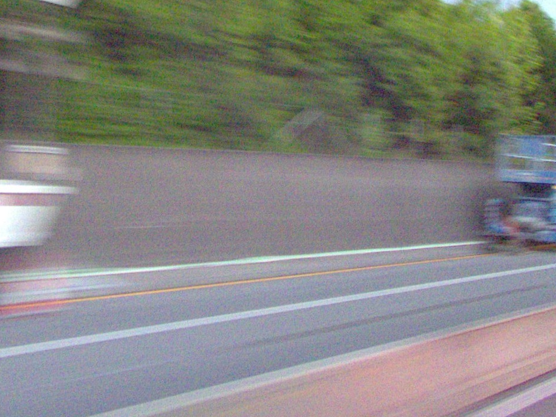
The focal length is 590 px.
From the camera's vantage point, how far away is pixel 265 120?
635 inches

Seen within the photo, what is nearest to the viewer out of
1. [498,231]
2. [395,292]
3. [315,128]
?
[395,292]

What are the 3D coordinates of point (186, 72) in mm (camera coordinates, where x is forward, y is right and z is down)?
(14580, -2291, -3269)

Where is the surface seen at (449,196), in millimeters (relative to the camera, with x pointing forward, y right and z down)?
(17727, 5107, -339)

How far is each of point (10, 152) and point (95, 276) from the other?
91.9 inches

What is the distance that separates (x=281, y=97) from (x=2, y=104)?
305 inches

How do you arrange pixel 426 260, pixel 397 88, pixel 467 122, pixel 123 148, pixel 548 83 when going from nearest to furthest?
1. pixel 123 148
2. pixel 426 260
3. pixel 397 88
4. pixel 467 122
5. pixel 548 83

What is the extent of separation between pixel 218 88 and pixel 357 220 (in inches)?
192

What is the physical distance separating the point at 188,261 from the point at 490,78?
17.9m

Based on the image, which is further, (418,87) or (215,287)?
(418,87)

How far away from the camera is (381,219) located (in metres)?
15.3

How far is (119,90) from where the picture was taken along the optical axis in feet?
45.8

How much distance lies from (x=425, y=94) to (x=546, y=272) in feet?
32.1

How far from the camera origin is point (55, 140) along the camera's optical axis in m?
11.6

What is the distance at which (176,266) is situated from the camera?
10685mm

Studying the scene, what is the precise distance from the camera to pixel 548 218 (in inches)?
678

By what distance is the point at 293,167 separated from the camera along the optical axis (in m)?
13.4

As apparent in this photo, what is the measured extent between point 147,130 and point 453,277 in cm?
712

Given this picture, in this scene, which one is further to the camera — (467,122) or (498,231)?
(467,122)

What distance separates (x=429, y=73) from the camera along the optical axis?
67.2 ft

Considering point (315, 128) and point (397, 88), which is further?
point (397, 88)

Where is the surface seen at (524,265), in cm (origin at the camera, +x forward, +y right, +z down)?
(1291, 529, 119)

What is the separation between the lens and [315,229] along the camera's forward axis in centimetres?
1368
